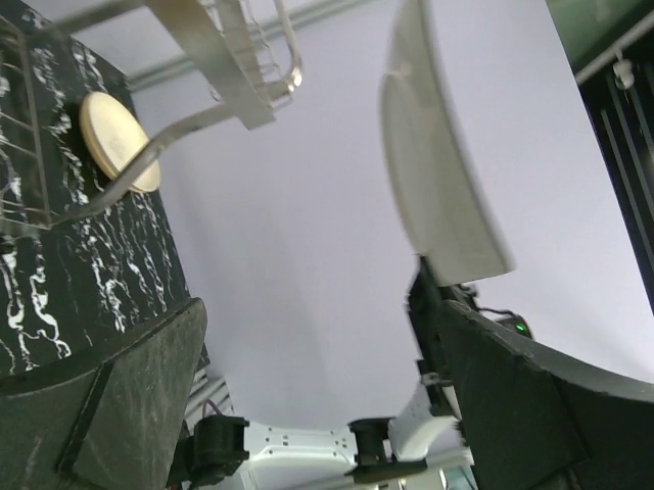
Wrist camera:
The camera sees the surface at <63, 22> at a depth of 54.8cm.
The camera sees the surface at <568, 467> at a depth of 7.1cm.
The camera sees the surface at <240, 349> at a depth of 91.6cm.
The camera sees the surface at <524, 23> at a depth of 87.1cm.
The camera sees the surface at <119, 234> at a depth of 71.7cm.
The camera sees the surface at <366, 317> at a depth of 88.9cm.
